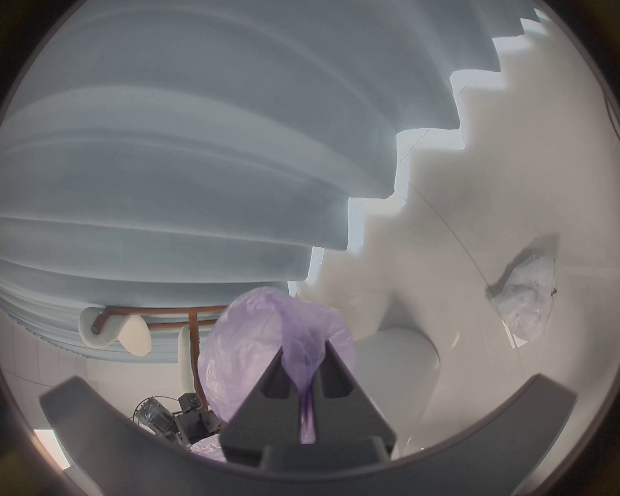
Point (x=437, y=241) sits 28 centimetres from the camera.
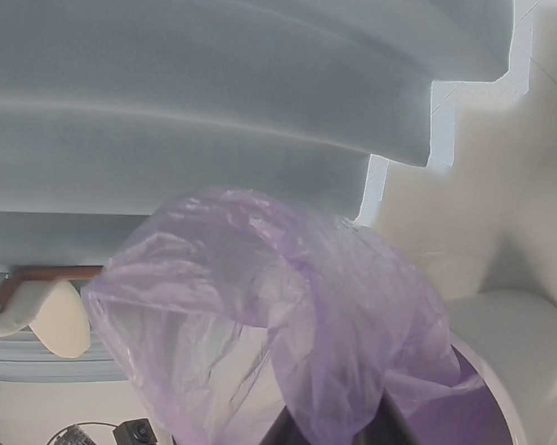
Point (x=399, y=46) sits 29 centimetres from the camera.
